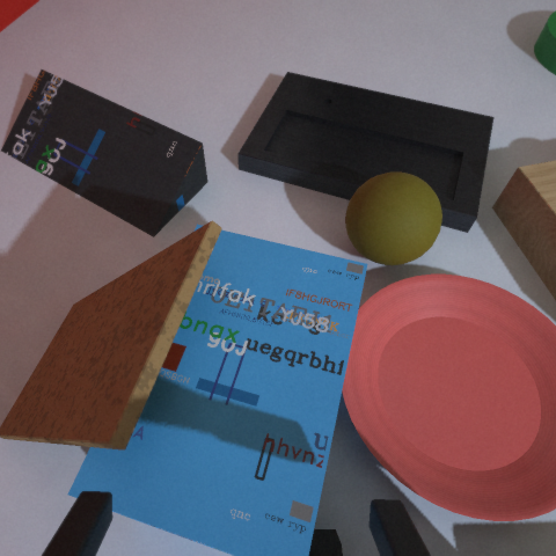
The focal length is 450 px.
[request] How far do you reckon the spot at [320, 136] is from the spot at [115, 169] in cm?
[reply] 16 cm
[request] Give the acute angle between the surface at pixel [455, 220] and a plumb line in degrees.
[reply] 0°
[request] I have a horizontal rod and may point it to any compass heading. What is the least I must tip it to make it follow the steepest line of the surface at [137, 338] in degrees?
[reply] 48°
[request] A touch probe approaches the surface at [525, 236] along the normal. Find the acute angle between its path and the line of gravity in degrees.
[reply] 90°
